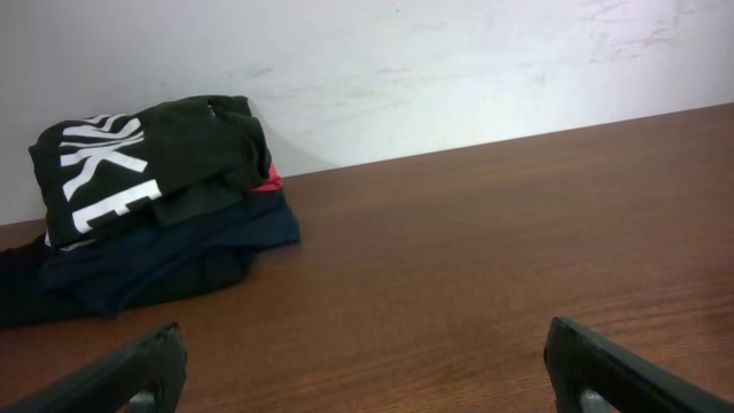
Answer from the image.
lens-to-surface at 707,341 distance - 11 inches
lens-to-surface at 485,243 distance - 16 inches
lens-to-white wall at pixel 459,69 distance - 23 inches
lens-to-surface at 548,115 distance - 26 inches
